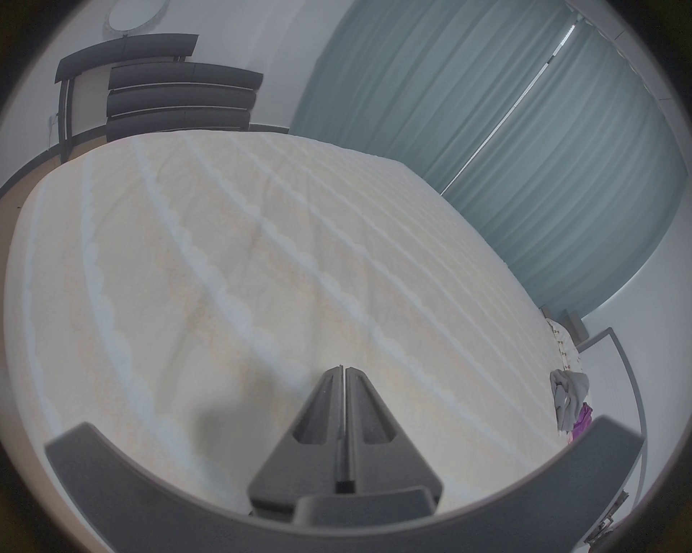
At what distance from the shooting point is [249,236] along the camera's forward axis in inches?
6.12

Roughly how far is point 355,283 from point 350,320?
4.1cm

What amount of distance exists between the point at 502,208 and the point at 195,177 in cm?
160.8

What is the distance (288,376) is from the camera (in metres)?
0.106

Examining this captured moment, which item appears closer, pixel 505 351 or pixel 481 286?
pixel 505 351

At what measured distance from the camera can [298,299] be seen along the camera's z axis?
5.62 inches

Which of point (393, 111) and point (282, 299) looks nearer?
point (282, 299)

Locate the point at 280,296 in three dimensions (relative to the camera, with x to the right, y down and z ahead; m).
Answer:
(-0.050, 0.015, 0.136)

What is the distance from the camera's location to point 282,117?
4.958 ft

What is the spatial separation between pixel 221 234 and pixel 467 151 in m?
1.533

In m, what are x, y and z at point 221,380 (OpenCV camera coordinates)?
(-0.071, 0.059, 0.086)

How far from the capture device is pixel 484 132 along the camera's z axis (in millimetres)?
877

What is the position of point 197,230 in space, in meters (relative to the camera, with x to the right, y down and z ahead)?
(-0.127, -0.039, 0.131)

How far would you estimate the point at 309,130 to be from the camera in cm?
161.2

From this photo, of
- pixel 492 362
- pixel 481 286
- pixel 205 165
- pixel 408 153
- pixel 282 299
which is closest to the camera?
pixel 282 299

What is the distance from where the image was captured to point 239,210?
0.169m

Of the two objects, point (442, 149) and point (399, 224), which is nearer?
point (399, 224)

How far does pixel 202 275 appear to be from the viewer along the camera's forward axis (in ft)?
0.372

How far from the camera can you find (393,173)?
655 millimetres

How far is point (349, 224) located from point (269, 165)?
6.18 inches

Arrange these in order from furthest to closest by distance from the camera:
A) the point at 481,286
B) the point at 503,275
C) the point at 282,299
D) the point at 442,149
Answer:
the point at 442,149, the point at 503,275, the point at 481,286, the point at 282,299

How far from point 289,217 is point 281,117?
6.998 feet

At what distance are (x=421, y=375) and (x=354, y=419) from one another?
12.7cm
